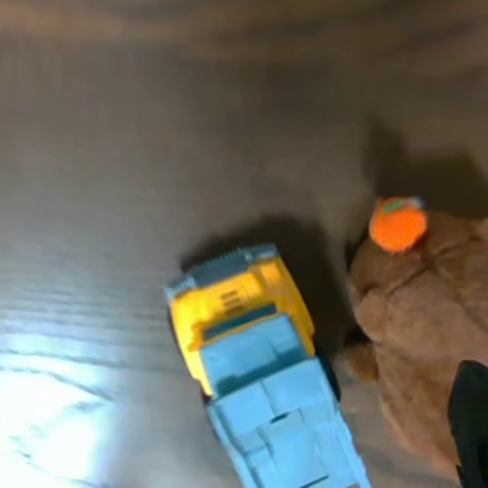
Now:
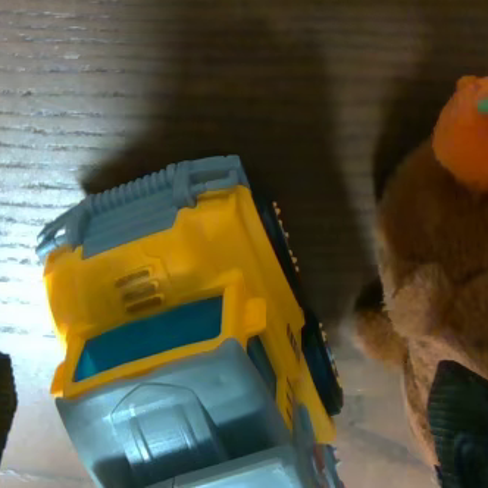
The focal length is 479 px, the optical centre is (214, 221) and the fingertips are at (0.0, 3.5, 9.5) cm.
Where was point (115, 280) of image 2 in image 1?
[220, 296]
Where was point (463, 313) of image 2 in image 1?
[392, 309]
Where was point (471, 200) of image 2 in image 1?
[389, 256]
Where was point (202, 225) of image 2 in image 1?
[261, 271]
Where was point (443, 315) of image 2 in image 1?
[384, 313]
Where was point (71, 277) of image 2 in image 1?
[194, 299]
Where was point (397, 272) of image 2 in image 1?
[360, 297]
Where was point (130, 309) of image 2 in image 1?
[227, 311]
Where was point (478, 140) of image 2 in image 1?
[387, 226]
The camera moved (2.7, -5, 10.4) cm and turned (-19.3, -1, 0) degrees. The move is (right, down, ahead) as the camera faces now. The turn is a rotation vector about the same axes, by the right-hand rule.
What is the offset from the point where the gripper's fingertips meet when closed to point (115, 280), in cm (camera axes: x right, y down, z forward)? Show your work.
In image 1: (220, 296)
Lens distortion: small
With the camera's turn undone = (220, 296) rotated by (19.3, 1, 0) degrees = (228, 133)
Parallax in y = 133 - 280 = -147 px
Pixels from centre = 133 - 221 = -88 px
Depth = (focal length * move down - pixels from centre * move ahead) / parallax = (479 * (-5) - (-88) * 10.4) / (-147) = (-2395 - (-915.2)) / (-147) = -1479.8 / (-147) = 10.1 cm
Right of the camera = (x - centre x) * depth / focal length = (115 - 214) * 10.1 / 479 = -2.1 cm
Down from the camera = (y - centre y) * depth / focal length = (280 - 221) * 10.1 / 479 = 1.2 cm
Offset = (right, down, depth) - fingertips = (-2.1, 1.2, 10.1) - (0.0, 3.5, 9.5) = (-2.1, -2.3, 0.6) cm
Would closing now pinch that exact spot? maybe
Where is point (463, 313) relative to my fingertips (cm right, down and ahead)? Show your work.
In image 1: (392, 309)
Lens distortion: small
With the camera's turn undone = (392, 309) rotated by (19.3, 1, 0) degrees = (401, 146)
Parallax in y = 146 - 313 = -167 px
Pixels from centre = 146 - 221 = -75 px
Depth = (focal length * move down - pixels from centre * move ahead) / parallax = (479 * (-5) - (-75) * 10.4) / (-167) = (-2395 - (-780)) / (-167) = -1615 / (-167) = 9.7 cm
Right of the camera = (x - centre x) * depth / focal length = (463 - 214) * 9.7 / 479 = 5.0 cm
Down from the camera = (y - centre y) * depth / focal length = (313 - 221) * 9.7 / 479 = 1.9 cm
Offset = (right, down, depth) - fingertips = (5.0, 1.9, 9.7) - (0.0, 3.5, 9.5) = (5.0, -1.6, 0.2) cm
Would closing now pinch that exact spot? no
